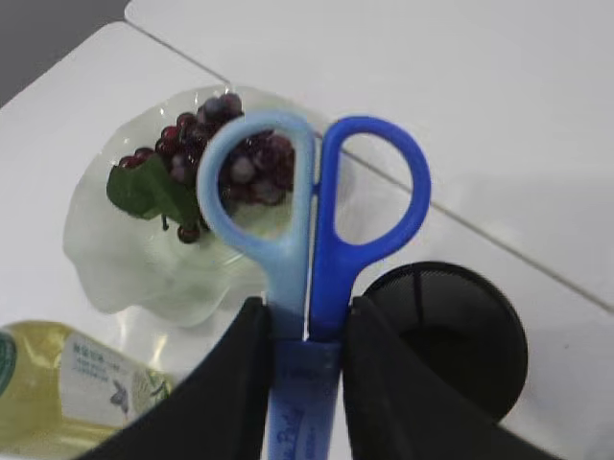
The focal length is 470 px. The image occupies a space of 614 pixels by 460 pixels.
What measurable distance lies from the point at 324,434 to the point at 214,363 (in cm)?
4.6

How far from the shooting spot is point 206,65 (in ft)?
1.698

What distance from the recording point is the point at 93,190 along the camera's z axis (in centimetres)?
40.5

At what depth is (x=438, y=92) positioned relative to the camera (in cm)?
42.1

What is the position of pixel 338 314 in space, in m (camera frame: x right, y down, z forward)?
(0.007, 0.024, 0.109)

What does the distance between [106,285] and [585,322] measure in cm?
33.2

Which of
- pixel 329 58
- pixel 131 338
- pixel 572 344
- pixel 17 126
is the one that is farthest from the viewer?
pixel 17 126

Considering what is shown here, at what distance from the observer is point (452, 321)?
0.300 metres

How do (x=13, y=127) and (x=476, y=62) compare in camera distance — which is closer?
(x=476, y=62)

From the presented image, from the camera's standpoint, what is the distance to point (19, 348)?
0.227m

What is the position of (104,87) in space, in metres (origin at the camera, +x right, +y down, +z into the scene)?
(-0.234, -0.142, 0.542)

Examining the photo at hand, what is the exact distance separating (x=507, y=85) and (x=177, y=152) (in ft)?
0.924

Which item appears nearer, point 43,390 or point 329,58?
point 43,390

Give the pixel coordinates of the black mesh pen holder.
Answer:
[452,334]

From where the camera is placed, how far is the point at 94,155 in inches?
19.27

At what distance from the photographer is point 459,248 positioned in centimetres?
34.5

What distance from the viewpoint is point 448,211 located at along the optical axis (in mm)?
362

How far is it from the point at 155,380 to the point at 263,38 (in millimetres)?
364
